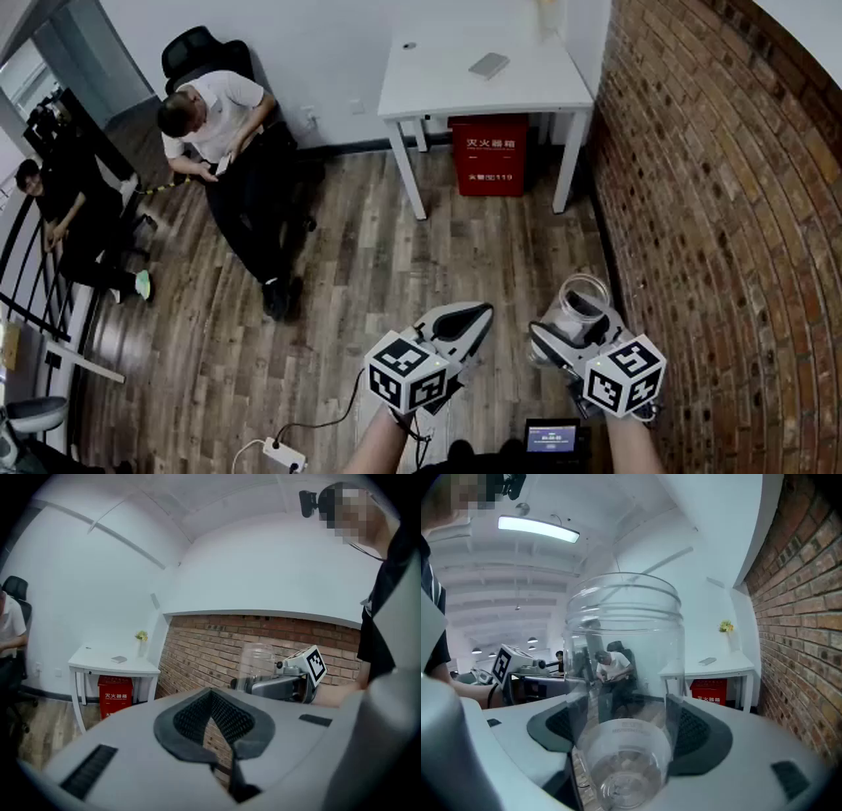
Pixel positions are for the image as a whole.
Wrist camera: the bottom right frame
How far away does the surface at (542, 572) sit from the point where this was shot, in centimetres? 232.9 centimetres
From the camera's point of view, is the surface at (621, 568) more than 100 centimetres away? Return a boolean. True
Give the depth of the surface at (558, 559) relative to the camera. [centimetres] 204.5 centimetres
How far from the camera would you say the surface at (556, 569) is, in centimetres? 216.4 centimetres
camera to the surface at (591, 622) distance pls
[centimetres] 5.9 centimetres
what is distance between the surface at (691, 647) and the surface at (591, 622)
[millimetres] 1528 millimetres
